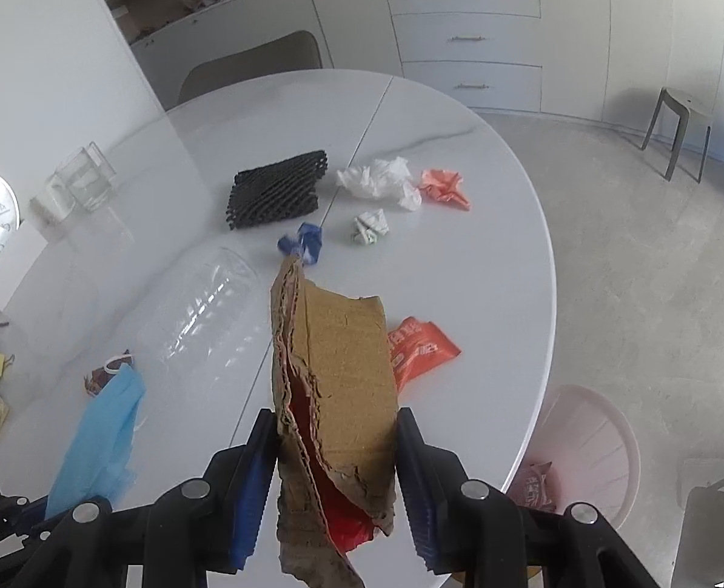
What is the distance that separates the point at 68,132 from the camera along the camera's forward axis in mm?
703

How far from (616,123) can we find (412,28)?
1.29 meters

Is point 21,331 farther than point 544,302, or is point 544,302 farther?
point 21,331

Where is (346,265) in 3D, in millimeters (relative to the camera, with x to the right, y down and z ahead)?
(-15, -28, 368)

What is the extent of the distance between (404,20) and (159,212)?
1821 mm

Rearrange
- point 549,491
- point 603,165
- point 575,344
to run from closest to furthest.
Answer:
point 549,491
point 575,344
point 603,165

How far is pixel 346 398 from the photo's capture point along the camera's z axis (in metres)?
0.10

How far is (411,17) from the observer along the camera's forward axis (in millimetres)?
1585

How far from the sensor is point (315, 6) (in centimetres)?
162.2

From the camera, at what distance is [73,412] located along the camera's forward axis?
32.1cm

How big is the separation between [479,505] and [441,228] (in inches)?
13.02

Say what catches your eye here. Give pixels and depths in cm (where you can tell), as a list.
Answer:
- glass (87, 182)
- pink bin (590, 449): 48.2 cm

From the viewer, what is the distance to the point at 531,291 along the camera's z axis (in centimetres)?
31.0

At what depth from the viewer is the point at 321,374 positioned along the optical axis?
98mm

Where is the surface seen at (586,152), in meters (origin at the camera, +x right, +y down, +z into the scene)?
(1.183, -0.764, 1.614)

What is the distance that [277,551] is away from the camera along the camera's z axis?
215 millimetres

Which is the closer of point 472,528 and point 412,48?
point 472,528

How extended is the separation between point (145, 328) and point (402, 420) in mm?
369
